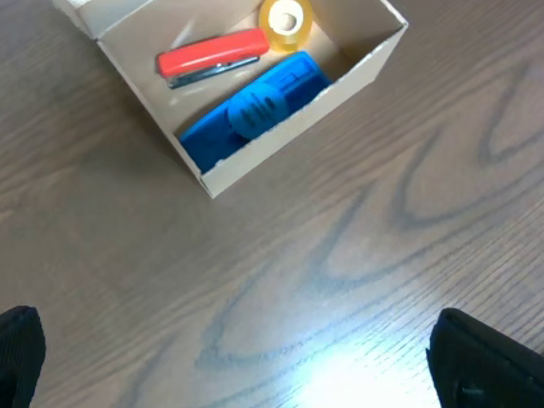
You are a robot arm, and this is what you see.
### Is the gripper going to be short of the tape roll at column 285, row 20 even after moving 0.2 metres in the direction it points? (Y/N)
Y

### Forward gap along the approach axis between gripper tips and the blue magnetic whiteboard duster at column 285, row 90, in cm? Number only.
30.3

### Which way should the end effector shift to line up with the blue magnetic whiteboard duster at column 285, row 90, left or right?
right

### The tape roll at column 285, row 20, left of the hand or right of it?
right

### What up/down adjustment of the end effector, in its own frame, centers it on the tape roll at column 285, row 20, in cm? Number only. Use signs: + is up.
3.4

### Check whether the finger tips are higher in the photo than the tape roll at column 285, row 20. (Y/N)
N

